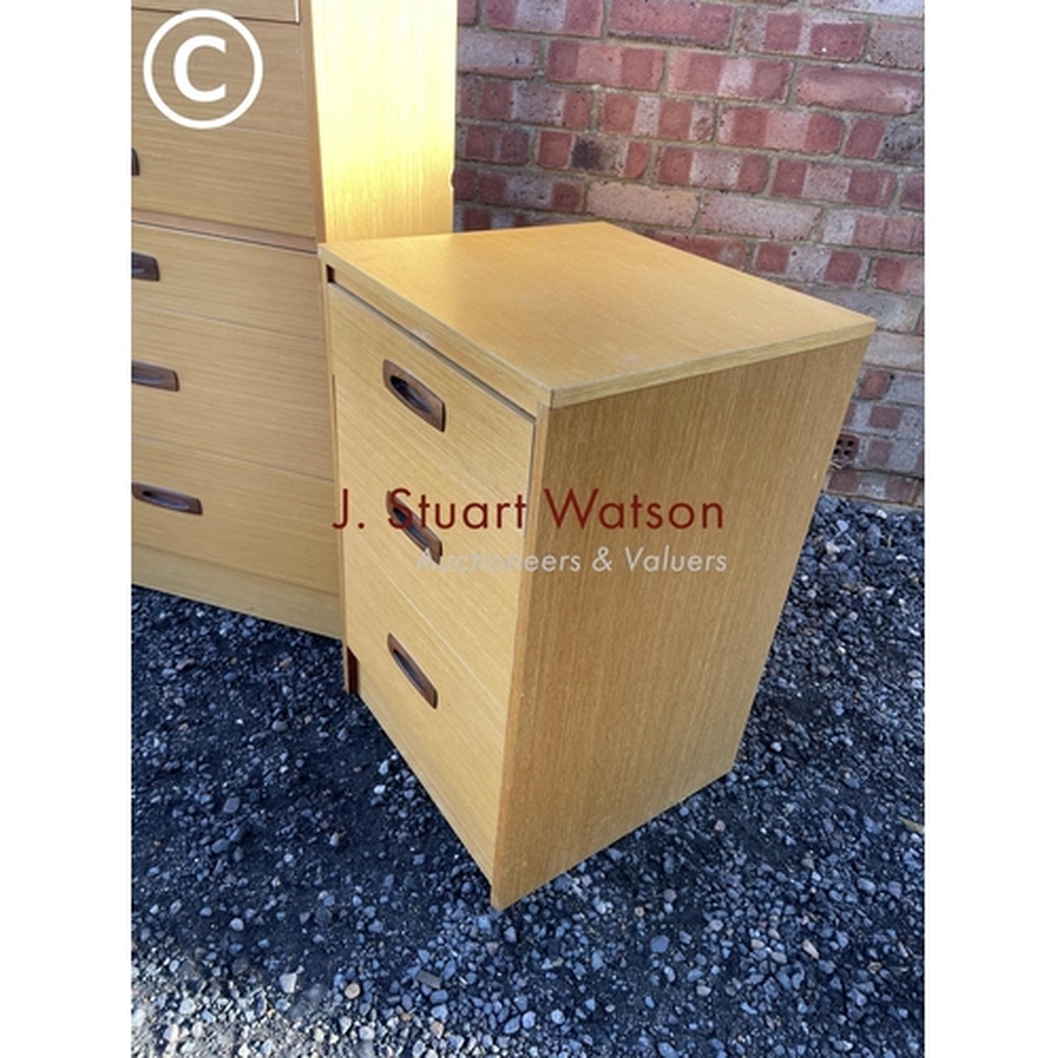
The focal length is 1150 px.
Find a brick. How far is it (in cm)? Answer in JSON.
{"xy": [860, 89], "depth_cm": 170.0}
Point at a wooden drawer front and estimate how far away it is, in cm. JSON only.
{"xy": [424, 726], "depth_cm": 139.3}
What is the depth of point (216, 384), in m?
1.52
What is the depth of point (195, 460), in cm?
160.3
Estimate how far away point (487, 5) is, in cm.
170.4
